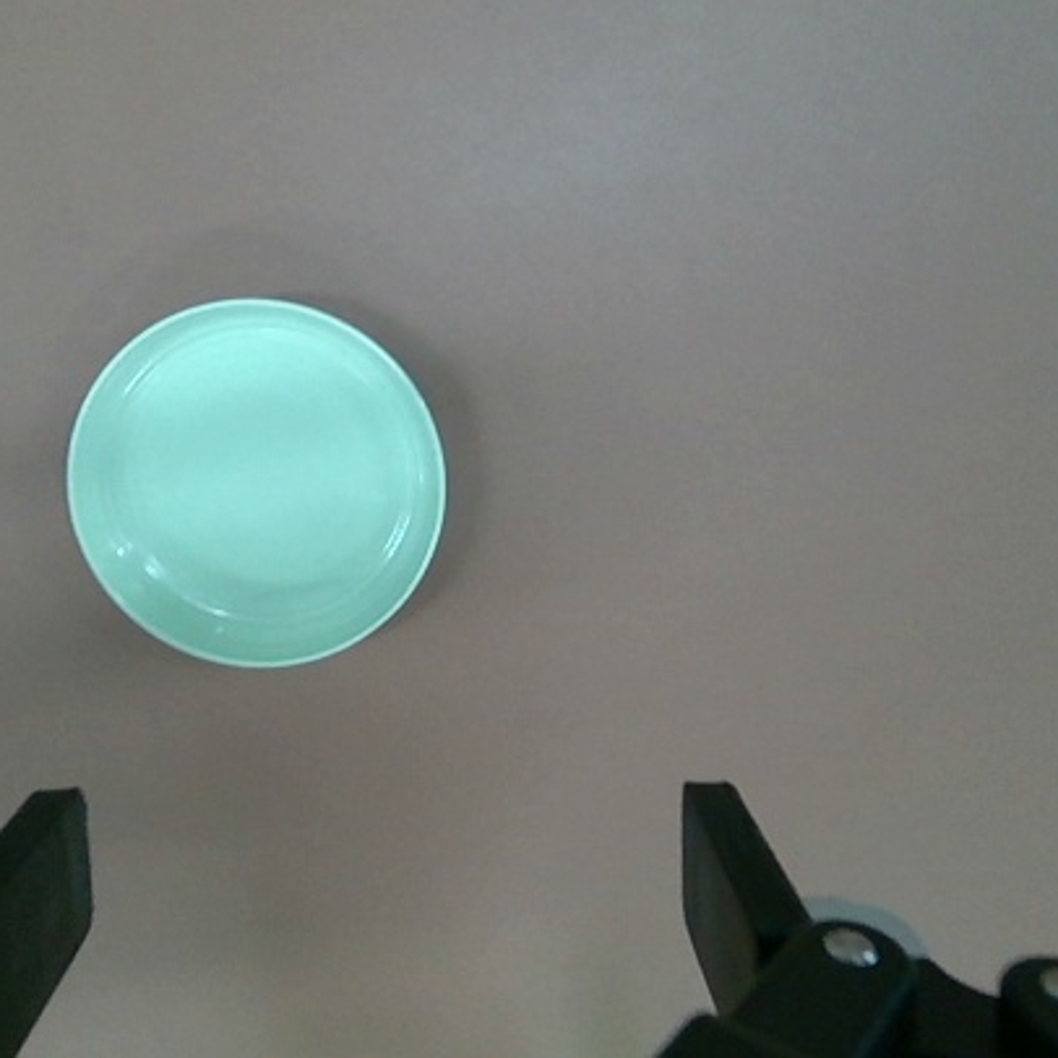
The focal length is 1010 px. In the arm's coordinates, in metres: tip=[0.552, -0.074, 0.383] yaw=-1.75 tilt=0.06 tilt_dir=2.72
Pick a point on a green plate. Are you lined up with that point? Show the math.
Green plate: at (261, 483)
Where the gripper would land: (432, 432)
Error right in the image ≈ -0.095 m
Error up in the image ≈ -0.031 m
Image right, in the arm's axes = (cos(yaw), sin(yaw)) = (cos(-1.75), sin(-1.75)) = (-0.178, -0.984)
Image up, in the arm's axes = (-sin(yaw), cos(yaw)) = (0.984, -0.178)
Move = error right × image right + error up × image up = -0.095 × (-0.178, -0.984) + (-0.031) × (0.984, -0.178) = (-0.014, 0.099) m
Goal = tip + move = (0.552, -0.074) + (-0.014, 0.099) = (0.538, 0.025) m
Length of the move = √((-0.014)² + 0.099²) = 0.100 m
Lined up (within 0.02 m)? 0.100 ≥ 0.02, so no
